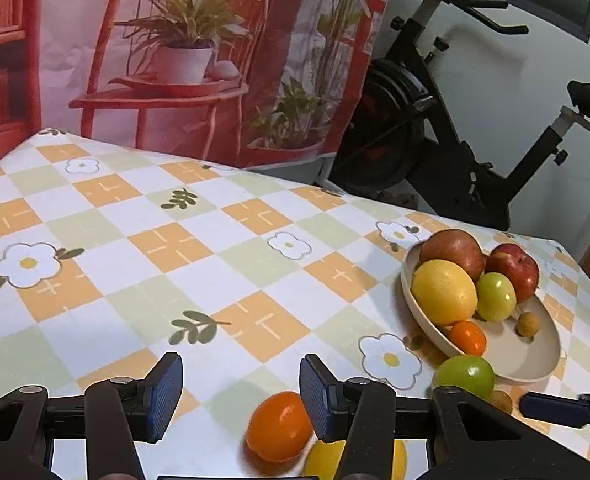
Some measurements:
Could you check if the surface at [404, 375] is closer to the camera than 0.6 m?
Yes.
camera to the surface at [478, 112] distance pls
It's roughly 1.425 m from the lens.
Need depth of the surface at [187, 468] from the camera.
Close to 0.196 m.
closer one? the surface at [28, 14] / the surface at [261, 117]
Going with the surface at [28, 14].
